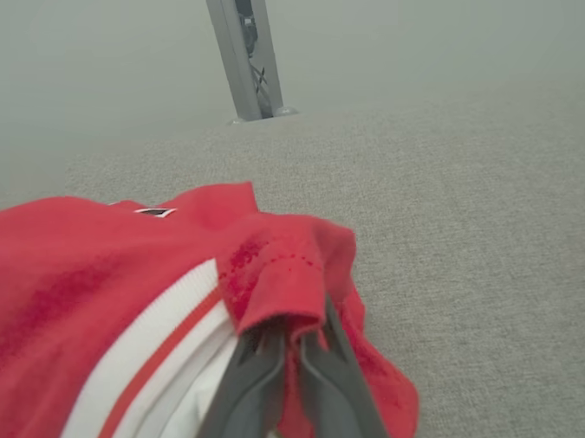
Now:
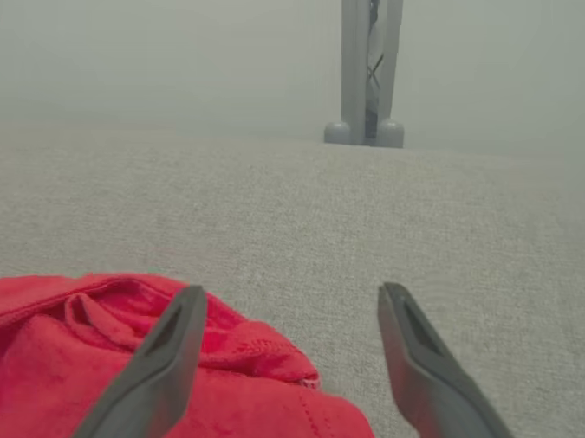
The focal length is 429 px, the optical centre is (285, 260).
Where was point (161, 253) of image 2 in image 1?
hidden
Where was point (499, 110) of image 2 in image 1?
[380, 77]
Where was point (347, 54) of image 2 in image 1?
[228, 54]
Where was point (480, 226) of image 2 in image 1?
[365, 149]
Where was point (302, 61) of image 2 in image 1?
[186, 69]
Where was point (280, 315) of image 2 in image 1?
hidden
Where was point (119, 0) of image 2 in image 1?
out of view
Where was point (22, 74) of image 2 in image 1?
out of view
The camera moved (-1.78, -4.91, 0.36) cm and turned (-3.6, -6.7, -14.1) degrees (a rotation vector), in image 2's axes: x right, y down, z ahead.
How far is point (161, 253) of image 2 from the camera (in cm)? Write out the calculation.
Same point in image 1: hidden, so can't triangulate
Depth: about 25.3 cm
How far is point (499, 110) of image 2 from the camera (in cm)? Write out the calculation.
Same point in image 1: (380, 77)
Lens distortion: small
Corrected for the turn = (380, 77) rotated by (3.6, 6.7, 14.1) degrees = (486, 74)
Shift in y = 74 - 110 = -36 px
Pixels from centre = 74 - 260 = -186 px
Depth = (focal length * move down - pixels from centre * move ahead) / shift = (429 * (-4.91) - (-186) * 0.36) / (-36) = (-2106.39 - (-66.96)) / (-36) = -2039.43 / (-36) = 56.7 cm
